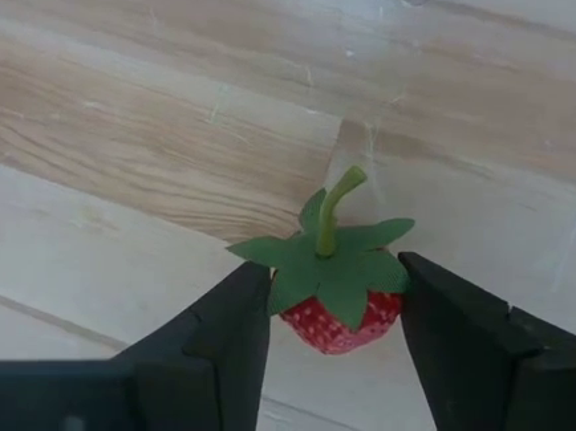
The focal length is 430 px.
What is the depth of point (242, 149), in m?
0.122
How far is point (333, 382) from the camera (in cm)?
12.8
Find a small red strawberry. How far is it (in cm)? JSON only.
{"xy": [340, 279], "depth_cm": 9.5}
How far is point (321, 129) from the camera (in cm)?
11.8
